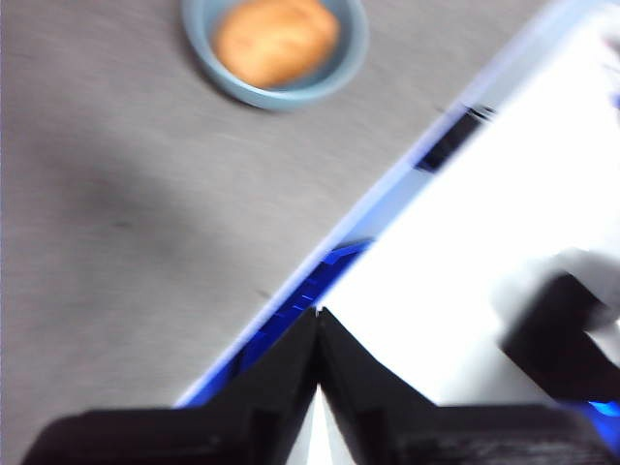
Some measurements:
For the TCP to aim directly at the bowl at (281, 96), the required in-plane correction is 2 centimeters to the left and 5 centimeters up.
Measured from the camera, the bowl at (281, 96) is 29 centimeters away.
